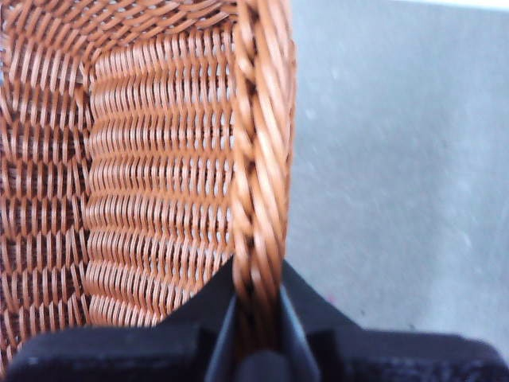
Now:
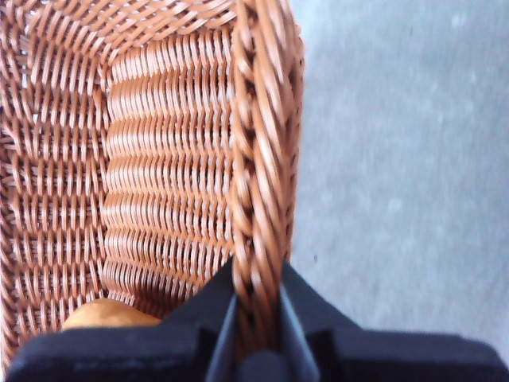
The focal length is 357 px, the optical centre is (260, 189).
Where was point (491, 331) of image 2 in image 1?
hidden
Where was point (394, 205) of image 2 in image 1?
hidden
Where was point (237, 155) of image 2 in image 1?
moved
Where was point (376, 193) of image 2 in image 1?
hidden
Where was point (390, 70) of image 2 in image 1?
hidden
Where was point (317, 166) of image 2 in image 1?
hidden
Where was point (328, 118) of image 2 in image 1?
hidden
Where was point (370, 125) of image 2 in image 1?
hidden
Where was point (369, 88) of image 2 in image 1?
hidden
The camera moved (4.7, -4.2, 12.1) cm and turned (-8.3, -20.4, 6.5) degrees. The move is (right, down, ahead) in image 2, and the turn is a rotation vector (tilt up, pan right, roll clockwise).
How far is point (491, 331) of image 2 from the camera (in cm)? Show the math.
In image 1: hidden, so can't triangulate
Depth ≈ 25.5 cm
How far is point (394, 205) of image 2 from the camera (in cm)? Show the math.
In image 1: hidden, so can't triangulate
Depth ≈ 30.9 cm
